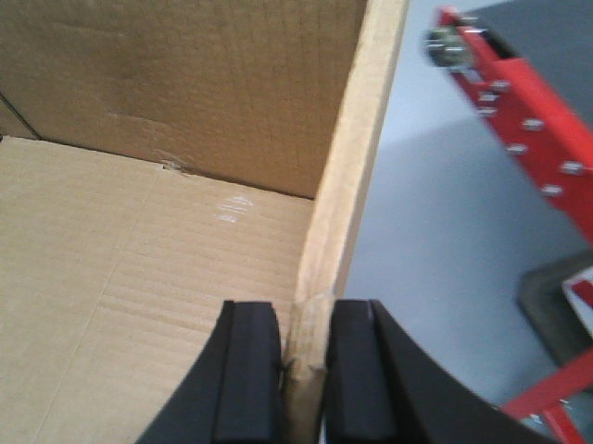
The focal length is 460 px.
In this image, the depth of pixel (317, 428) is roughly 9.8 centimeters.
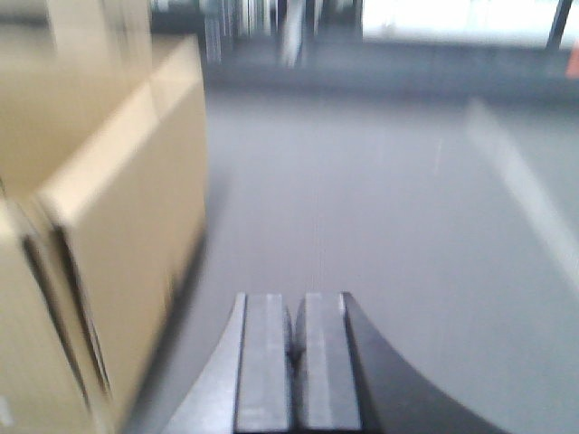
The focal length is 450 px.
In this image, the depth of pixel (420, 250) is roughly 51.8 centimeters.
